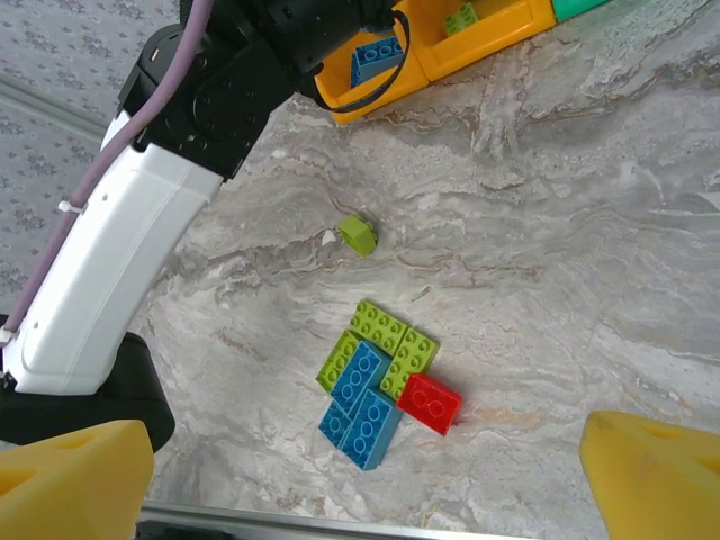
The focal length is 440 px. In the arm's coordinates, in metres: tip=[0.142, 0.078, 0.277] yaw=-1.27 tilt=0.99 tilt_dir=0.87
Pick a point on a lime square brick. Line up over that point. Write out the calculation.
Lime square brick: at (376, 325)
Spot straight below the gripper: (622, 423)
Error right in the image ≈ -0.192 m
Error up in the image ≈ 0.094 m
Image right, in the arm's axes = (cos(yaw), sin(yaw)) = (cos(-1.27), sin(-1.27)) = (0.296, -0.955)
Image up, in the arm's axes = (-sin(yaw), cos(yaw)) = (0.955, 0.296)
Move = error right · image right + error up · image up = -0.192 · (0.296, -0.955) + 0.094 · (0.955, 0.296) = (0.033, 0.211) m
New position = tip + move = (0.142, 0.078) + (0.033, 0.211) = (0.175, 0.289) m
Length of the move = √(0.033² + 0.211²) = 0.214 m
Lined up before moving (within 0.02 m)? 0.214 ≥ 0.02, so no
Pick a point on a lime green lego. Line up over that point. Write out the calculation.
Lime green lego: at (416, 353)
Spot straight below the gripper: (622, 423)
Error right in the image ≈ -0.149 m
Error up in the image ≈ 0.062 m
Image right, in the arm's axes = (cos(yaw), sin(yaw)) = (cos(-1.27), sin(-1.27)) = (0.296, -0.955)
Image up, in the arm's axes = (-sin(yaw), cos(yaw)) = (0.955, 0.296)
Move = error right · image right + error up · image up = -0.149 · (0.296, -0.955) + 0.062 · (0.955, 0.296) = (0.015, 0.161) m
New position = tip + move = (0.142, 0.078) + (0.015, 0.161) = (0.157, 0.239) m
Length of the move = √(0.015² + 0.161²) = 0.162 m
Lined up before moving (within 0.02 m)? 0.162 ≥ 0.02, so no
